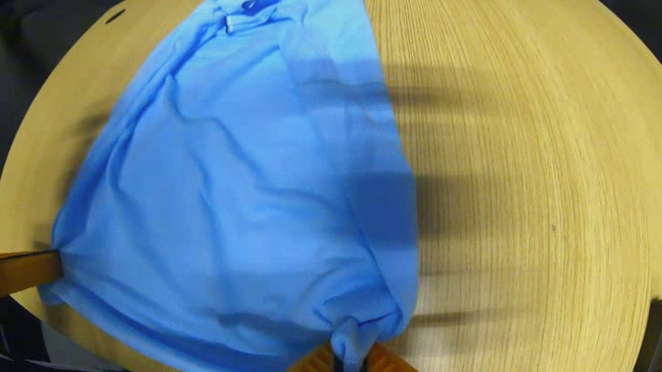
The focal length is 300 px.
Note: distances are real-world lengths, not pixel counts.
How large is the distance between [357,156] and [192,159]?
0.109 metres

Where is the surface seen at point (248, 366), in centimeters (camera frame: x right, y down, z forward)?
(-4.9, 11.4, 13.1)

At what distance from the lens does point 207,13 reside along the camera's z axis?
0.222 meters

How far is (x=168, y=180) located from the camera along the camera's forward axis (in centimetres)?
17.8

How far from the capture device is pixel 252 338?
0.137 meters

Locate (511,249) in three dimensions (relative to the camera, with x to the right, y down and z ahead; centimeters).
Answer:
(10.2, 3.8, 13.9)

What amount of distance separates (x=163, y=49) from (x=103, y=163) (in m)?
0.132

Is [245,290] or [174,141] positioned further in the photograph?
[174,141]

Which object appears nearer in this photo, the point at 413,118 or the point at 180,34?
the point at 413,118

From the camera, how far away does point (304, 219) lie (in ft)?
0.517

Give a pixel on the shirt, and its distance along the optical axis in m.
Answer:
(253, 184), 0.168 m

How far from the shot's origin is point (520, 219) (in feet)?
0.472

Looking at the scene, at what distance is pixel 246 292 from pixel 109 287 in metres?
0.116

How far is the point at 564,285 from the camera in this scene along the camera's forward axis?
0.124m

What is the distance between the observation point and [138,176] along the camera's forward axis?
182mm

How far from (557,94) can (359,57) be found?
0.525 feet

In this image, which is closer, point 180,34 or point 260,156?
point 260,156

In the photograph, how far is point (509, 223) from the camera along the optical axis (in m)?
0.144
